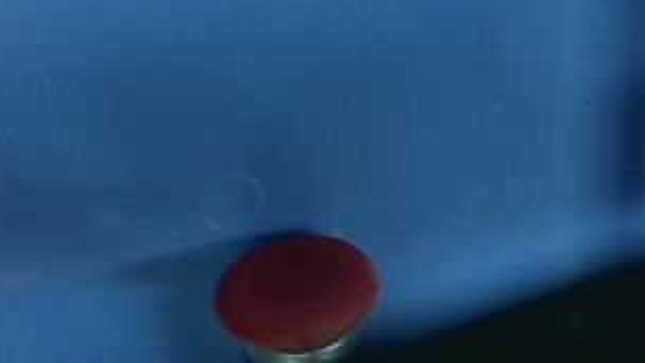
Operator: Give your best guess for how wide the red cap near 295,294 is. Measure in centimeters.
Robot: 3.6 centimeters
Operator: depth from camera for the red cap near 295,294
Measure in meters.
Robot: 0.217 meters
